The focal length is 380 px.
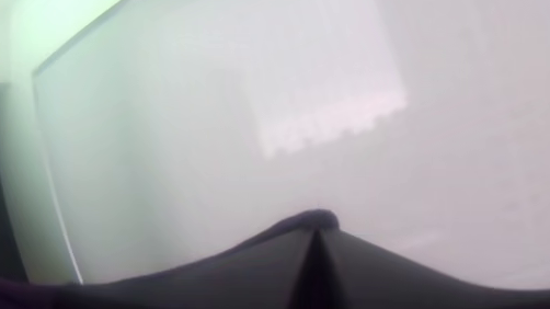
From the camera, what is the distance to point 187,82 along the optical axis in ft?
3.04

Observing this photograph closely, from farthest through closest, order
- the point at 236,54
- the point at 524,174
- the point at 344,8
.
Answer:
the point at 236,54 → the point at 344,8 → the point at 524,174

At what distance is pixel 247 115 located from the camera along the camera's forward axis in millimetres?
868

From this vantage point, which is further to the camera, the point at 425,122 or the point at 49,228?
the point at 49,228

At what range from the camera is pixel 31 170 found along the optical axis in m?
1.31

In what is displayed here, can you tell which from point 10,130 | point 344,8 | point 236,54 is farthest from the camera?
point 10,130

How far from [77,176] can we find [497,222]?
1243 mm

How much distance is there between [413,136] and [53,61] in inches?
47.87

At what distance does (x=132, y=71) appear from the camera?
1.00 m

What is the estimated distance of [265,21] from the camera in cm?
82.3

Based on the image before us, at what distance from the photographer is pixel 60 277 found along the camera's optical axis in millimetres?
1329

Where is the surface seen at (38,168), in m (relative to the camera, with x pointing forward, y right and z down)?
(1.279, -0.940, 0.065)

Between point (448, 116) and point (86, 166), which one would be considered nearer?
point (448, 116)

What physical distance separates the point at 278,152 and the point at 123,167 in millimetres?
510

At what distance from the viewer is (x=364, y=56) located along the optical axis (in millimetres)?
744

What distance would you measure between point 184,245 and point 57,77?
0.76 m

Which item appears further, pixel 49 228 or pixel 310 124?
pixel 49 228

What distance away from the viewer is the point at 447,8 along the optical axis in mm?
661

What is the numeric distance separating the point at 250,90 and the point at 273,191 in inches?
9.33

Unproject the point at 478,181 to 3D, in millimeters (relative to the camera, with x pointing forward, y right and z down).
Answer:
(679, 406, 58)

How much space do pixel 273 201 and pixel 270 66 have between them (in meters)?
0.31

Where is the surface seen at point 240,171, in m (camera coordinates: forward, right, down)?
(0.895, -0.082, 0.040)

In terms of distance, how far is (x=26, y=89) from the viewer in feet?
4.15
